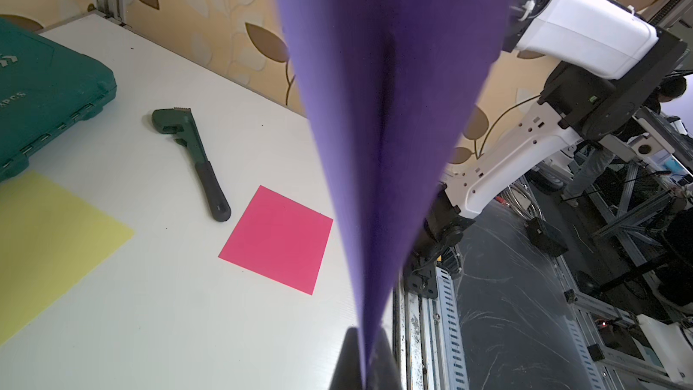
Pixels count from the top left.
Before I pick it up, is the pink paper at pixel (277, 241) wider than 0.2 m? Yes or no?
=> no
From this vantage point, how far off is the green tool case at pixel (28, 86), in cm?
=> 37.2 cm
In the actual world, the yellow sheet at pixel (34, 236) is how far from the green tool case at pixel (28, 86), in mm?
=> 191 mm
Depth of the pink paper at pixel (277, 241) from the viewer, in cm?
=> 46.1 cm
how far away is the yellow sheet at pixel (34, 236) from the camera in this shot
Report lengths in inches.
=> 12.8 in
